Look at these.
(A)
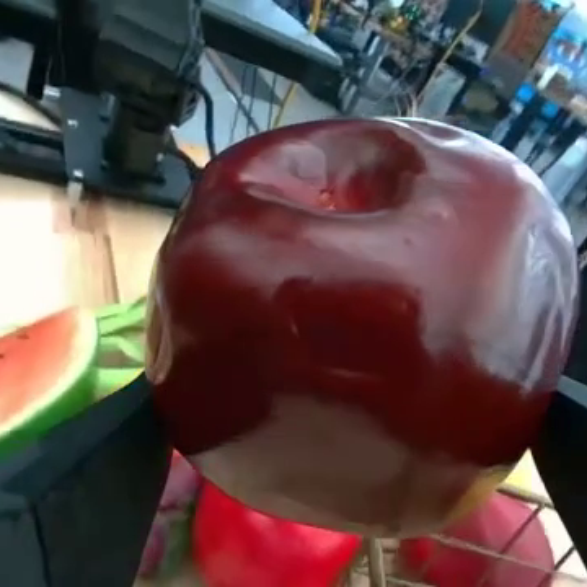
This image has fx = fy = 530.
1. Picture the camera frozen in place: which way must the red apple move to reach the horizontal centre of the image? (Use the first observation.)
left
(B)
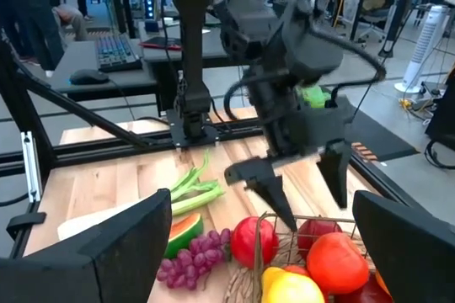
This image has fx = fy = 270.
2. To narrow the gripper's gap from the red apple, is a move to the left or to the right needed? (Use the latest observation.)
right
